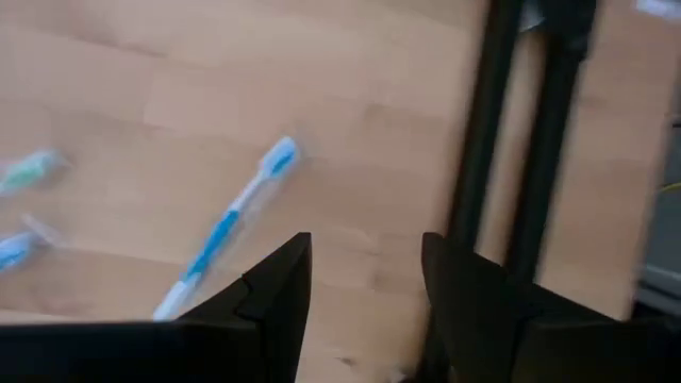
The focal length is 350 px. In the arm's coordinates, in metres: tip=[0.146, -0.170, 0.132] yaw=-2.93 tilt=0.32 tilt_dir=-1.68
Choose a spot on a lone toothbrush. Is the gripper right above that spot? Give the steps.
Lone toothbrush: pixel (225, 231)
Where the gripper would land: (332, 202)
Error right in the image ≈ -0.078 m
Error up in the image ≈ -0.020 m
Image right, in the arm's axes = (cos(yaw), sin(yaw)) = (cos(-2.93), sin(-2.93)) = (-0.978, -0.210)
Image up, in the arm's axes = (-sin(yaw), cos(yaw)) = (0.210, -0.978)
Move = error right × image right + error up × image up = -0.078 × (-0.978, -0.210) + (-0.020) × (0.210, -0.978) = (0.072, 0.036) m
Target = tip + move = (0.146, -0.170) + (0.072, 0.036) = (0.218, -0.134) m
Length of the move = √(0.072² + 0.036²) = 0.080 m
Lined up (within 0.02 m)? 0.080 ≥ 0.02, so no
